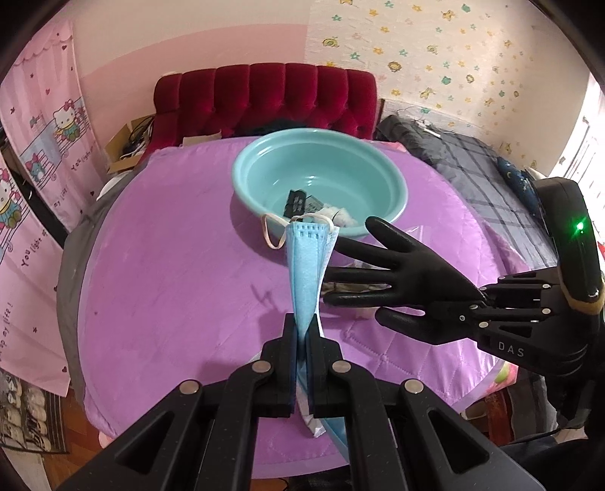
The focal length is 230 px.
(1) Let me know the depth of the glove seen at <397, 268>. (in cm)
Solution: 19.7 cm
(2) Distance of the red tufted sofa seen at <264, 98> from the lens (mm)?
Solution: 978 mm
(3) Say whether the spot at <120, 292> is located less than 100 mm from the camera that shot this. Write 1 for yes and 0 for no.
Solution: 0
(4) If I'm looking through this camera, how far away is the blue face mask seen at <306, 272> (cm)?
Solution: 11.9 cm
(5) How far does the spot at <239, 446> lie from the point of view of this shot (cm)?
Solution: 4.1 cm
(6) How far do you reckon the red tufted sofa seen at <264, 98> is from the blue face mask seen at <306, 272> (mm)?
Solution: 1219 mm
